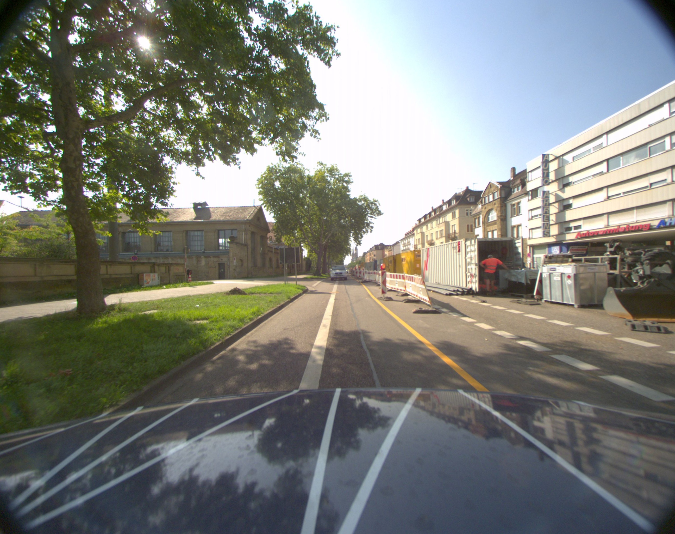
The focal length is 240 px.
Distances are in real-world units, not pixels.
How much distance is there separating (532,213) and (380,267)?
23168mm

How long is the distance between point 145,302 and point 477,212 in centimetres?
5289

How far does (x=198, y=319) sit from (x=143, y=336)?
63.9 inches

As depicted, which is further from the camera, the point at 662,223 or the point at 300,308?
the point at 662,223

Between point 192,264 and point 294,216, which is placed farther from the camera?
point 294,216

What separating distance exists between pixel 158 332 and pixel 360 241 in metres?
45.0

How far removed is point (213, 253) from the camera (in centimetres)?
3042

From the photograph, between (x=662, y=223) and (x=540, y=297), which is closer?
(x=540, y=297)

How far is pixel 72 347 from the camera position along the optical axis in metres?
4.47

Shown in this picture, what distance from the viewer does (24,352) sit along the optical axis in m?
4.13

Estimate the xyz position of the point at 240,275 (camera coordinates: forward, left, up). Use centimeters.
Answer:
(3050, 1263, -80)

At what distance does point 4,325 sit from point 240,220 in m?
27.8

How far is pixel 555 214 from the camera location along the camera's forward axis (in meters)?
30.3

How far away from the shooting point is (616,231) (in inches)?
926

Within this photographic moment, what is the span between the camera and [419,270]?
63.4ft

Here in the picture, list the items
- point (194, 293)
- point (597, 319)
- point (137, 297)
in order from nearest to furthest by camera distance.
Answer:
1. point (597, 319)
2. point (137, 297)
3. point (194, 293)

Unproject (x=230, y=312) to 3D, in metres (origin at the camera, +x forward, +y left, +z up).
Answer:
(7.88, 3.59, -1.42)

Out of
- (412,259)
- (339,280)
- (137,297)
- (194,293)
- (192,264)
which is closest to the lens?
(137,297)

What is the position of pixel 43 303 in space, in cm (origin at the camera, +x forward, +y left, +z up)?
(967, 1204, -139)

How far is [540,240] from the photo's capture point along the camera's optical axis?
107ft

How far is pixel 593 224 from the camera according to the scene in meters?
26.1

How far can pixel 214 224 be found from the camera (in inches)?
1288

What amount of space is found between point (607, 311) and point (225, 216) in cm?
3728
